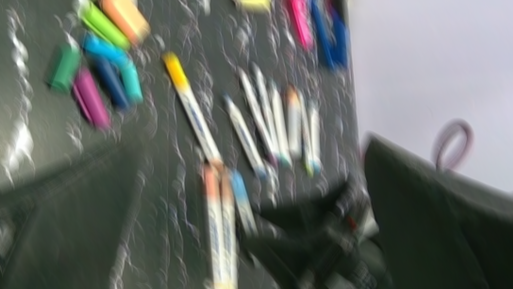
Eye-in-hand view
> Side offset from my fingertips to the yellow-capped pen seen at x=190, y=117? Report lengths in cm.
left by 6.2 centimetres
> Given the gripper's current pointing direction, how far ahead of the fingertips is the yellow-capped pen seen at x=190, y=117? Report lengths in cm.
13.5 centimetres
